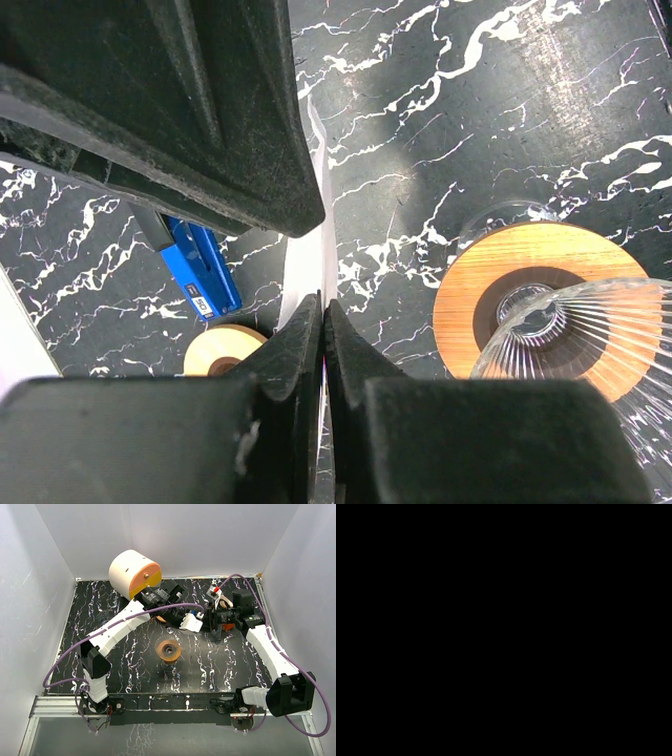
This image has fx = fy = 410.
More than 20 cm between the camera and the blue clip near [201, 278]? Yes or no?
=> Yes
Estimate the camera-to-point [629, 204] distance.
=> 29.7 cm
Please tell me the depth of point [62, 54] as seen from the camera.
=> 6.5 cm
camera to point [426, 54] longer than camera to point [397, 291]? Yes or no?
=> No
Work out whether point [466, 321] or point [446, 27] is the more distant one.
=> Point [446, 27]
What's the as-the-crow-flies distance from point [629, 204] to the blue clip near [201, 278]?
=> 35.7 cm
